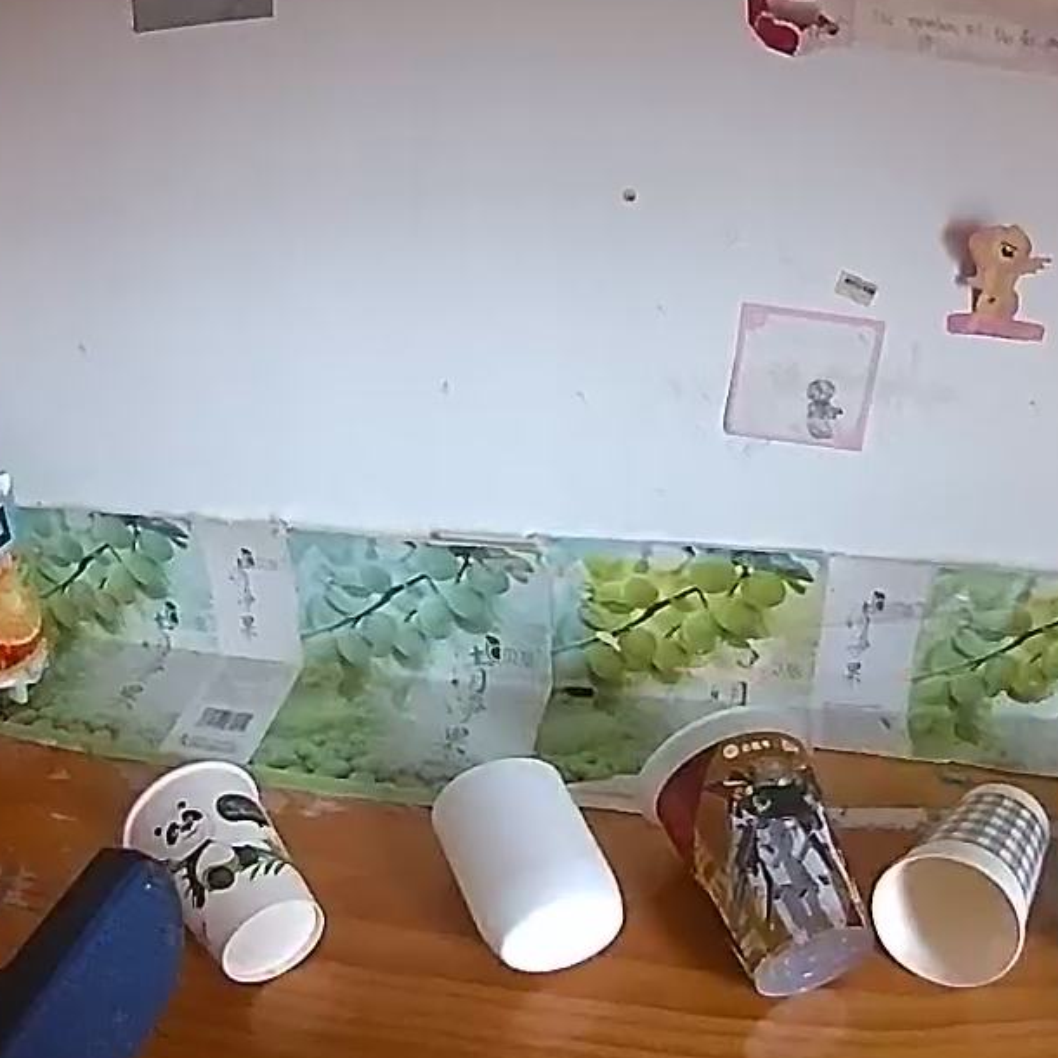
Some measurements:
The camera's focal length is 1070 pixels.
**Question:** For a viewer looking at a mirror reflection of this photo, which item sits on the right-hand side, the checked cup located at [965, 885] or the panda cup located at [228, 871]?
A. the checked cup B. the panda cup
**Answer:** B. the panda cup

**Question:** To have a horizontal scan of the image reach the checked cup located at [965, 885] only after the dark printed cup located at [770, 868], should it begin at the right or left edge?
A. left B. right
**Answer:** A. left

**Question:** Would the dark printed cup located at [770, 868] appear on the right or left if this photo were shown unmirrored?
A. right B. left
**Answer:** A. right

